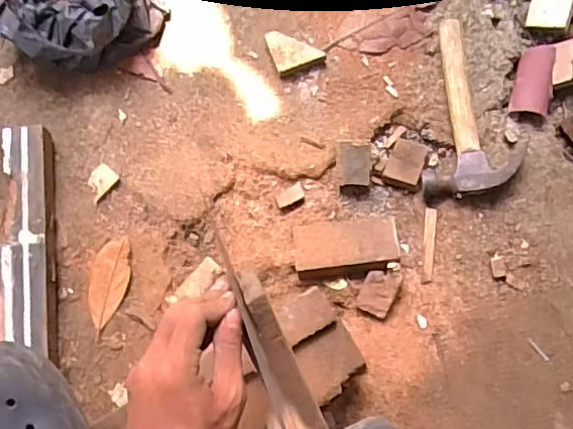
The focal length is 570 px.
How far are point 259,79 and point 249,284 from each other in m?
0.345

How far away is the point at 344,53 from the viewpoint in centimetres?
71.8

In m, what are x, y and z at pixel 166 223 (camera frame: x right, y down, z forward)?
(-0.141, 0.010, 0.681)

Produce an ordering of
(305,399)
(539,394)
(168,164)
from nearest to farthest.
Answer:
(305,399) < (539,394) < (168,164)

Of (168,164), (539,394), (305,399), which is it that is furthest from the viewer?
(168,164)

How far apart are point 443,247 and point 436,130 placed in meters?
0.143

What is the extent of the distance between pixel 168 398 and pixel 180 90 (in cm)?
43.9

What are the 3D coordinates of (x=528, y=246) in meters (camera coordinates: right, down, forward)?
(0.280, 0.037, 0.653)

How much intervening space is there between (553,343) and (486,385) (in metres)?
0.088

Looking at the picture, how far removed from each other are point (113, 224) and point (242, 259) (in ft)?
0.521

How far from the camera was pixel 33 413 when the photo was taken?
484 millimetres

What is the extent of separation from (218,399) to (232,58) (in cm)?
46.3

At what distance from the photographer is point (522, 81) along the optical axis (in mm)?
699

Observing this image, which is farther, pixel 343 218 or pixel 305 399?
pixel 343 218

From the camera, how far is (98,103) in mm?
716

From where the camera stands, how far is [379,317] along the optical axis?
643mm

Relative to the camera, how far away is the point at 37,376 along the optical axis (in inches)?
19.59

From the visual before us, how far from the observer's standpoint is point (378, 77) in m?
0.709

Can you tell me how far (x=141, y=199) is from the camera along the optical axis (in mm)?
689

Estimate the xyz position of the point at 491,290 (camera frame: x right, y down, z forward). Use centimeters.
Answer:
(23.5, 8.7, 64.7)

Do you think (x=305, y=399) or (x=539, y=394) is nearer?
(x=305, y=399)

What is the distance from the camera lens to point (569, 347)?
2.048ft
